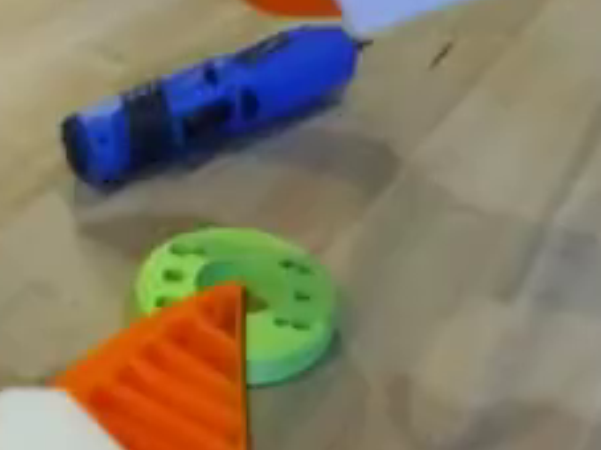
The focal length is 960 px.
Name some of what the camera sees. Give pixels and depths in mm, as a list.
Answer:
- flat lime-green disc (292, 329): 400 mm
- screwdriver (210, 99): 516 mm

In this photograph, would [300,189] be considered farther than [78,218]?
Yes

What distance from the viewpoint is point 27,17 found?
0.645m

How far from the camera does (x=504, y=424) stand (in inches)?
15.78

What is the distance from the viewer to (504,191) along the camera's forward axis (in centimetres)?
54.9

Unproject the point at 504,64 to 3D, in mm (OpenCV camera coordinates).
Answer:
(140, -110, 685)

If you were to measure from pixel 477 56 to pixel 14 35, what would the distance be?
314 millimetres

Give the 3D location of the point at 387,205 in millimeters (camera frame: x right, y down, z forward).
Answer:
(46, -10, 522)

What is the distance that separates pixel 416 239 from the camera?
19.61 inches

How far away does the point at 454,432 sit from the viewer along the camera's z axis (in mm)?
392

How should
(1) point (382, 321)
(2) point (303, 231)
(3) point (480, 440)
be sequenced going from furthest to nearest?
1. (2) point (303, 231)
2. (1) point (382, 321)
3. (3) point (480, 440)

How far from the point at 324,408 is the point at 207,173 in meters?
0.176

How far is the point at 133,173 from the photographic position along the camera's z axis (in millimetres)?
506

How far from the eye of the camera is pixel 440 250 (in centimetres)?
49.5

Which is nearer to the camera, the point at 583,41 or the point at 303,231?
the point at 303,231

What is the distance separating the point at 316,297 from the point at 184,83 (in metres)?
0.162

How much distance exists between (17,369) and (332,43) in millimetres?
283

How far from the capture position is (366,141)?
571 millimetres
